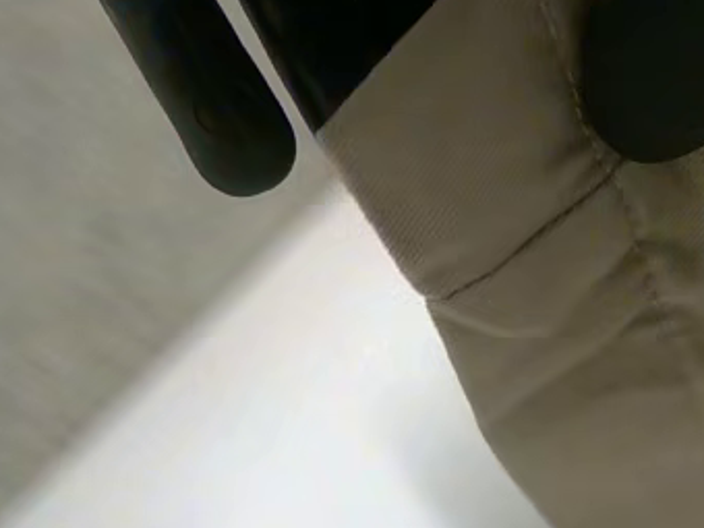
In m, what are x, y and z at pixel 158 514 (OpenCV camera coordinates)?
(-0.093, 0.121, 0.427)

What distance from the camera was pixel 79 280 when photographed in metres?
0.606

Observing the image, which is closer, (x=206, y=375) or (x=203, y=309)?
(x=206, y=375)

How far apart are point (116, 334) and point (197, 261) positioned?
0.248ft

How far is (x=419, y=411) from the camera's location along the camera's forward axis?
0.322 metres

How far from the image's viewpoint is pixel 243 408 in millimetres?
446

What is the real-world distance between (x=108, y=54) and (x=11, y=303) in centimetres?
18.4

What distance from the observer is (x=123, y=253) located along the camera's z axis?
0.610 metres

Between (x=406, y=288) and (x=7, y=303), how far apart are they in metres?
0.321

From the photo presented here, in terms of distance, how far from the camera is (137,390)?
0.618 metres

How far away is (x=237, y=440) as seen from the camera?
425 mm

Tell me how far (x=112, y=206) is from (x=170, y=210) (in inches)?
1.55

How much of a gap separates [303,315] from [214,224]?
0.559 ft

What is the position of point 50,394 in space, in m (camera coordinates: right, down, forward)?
(-0.210, 0.090, 0.617)

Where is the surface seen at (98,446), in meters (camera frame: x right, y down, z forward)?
(-0.166, 0.119, 0.582)

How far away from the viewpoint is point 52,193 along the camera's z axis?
588 mm

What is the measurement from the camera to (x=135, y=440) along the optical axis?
0.539m

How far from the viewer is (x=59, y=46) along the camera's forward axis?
567 mm

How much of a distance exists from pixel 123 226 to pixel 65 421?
14.6 centimetres
